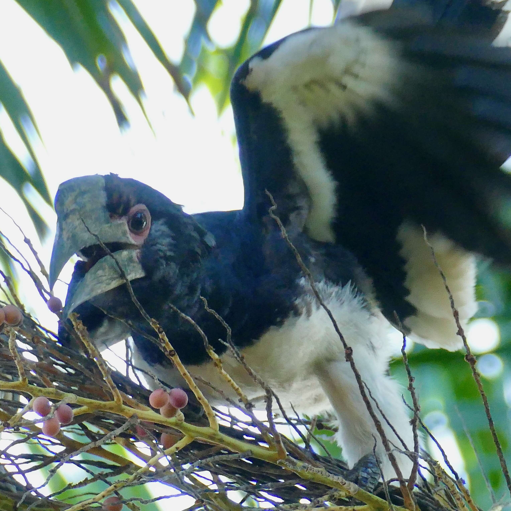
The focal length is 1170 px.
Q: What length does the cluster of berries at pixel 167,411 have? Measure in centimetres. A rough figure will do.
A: 4 cm.
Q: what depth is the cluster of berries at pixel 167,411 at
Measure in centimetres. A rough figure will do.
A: 77 cm.
